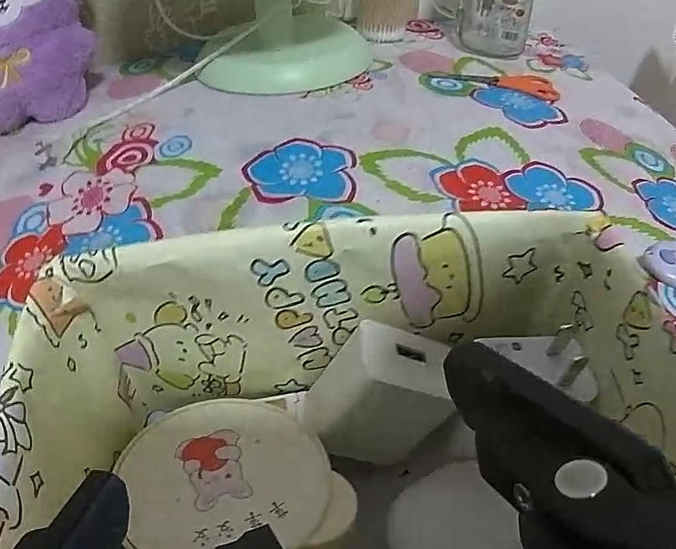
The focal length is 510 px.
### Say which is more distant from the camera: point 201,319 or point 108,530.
point 201,319

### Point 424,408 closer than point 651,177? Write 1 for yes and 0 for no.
1

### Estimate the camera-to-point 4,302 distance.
10.6 in

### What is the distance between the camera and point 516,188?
13.4 in

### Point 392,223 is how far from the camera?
6.3 in

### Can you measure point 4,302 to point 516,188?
13.6 in

